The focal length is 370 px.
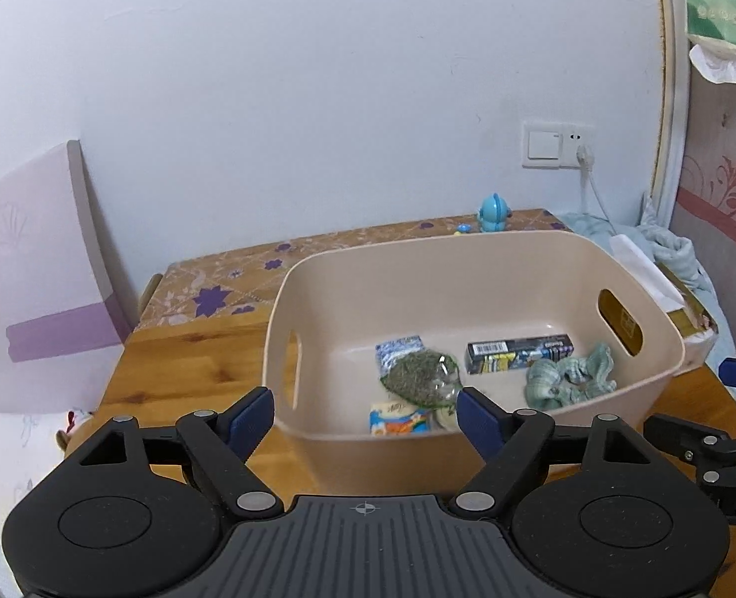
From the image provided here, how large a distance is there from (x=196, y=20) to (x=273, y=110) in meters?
0.207

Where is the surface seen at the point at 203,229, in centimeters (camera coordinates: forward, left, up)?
(60.4, 29.0, 12.4)

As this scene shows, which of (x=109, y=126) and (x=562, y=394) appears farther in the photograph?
(x=109, y=126)

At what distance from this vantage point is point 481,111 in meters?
0.553

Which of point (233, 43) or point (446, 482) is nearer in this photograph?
point (446, 482)

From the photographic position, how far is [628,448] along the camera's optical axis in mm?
73

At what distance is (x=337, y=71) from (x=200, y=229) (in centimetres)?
35.4

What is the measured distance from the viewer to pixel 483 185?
24.81 inches

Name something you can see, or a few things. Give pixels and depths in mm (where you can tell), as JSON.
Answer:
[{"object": "wooden table", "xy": [178, 372], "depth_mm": 392}, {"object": "green checked cloth", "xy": [569, 377], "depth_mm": 304}, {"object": "colourful card", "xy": [400, 419], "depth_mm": 289}, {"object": "blue-white packet", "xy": [397, 348]}, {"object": "beige plastic bin", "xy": [507, 250], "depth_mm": 344}, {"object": "dark long box", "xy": [519, 353], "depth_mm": 334}]

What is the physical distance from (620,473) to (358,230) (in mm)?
607

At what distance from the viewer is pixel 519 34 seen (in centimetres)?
47.4

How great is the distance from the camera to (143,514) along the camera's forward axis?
4.9 cm

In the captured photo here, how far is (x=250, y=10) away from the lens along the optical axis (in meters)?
0.410

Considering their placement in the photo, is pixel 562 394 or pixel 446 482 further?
pixel 562 394

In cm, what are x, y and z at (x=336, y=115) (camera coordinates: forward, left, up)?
(53.2, 5.0, 28.8)

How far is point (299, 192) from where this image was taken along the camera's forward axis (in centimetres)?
59.7

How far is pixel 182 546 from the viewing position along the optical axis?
44 mm

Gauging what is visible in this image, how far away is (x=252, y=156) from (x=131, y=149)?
0.218m
